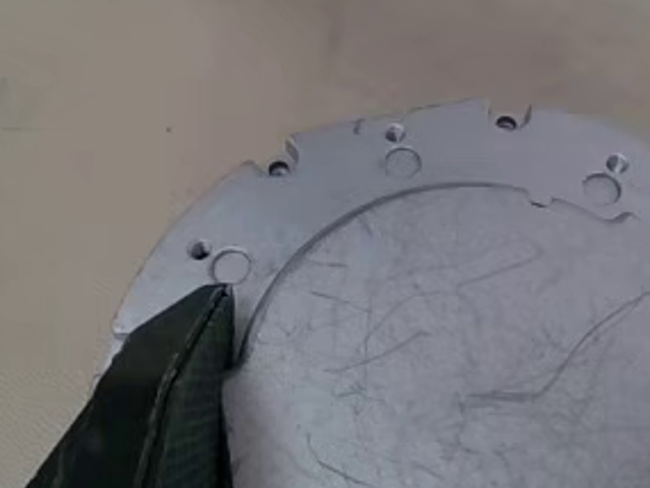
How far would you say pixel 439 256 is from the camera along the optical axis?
0.328 ft

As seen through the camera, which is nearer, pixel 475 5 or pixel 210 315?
pixel 210 315

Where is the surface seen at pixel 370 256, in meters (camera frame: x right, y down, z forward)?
(0.005, 0.001, 0.101)

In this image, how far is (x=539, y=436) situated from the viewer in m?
0.09

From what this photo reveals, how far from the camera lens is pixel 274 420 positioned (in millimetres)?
94

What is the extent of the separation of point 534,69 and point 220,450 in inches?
4.11

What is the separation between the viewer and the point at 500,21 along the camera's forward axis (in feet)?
0.56

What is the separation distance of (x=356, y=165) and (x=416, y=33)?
7.2 centimetres

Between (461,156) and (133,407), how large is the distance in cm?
5.0

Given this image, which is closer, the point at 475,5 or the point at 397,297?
the point at 397,297

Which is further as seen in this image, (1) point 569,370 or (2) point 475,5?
(2) point 475,5

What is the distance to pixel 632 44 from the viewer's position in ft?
0.55

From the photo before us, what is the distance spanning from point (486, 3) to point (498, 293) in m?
0.09

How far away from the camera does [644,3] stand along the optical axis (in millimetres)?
171

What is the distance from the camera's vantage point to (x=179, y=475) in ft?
0.26

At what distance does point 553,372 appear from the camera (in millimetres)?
93

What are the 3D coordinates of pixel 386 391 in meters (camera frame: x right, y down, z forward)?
(0.007, 0.015, 0.094)

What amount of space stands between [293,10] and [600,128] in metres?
0.08

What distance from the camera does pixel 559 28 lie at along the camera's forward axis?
0.17 meters

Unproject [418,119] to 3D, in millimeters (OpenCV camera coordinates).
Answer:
(12, -16, 112)
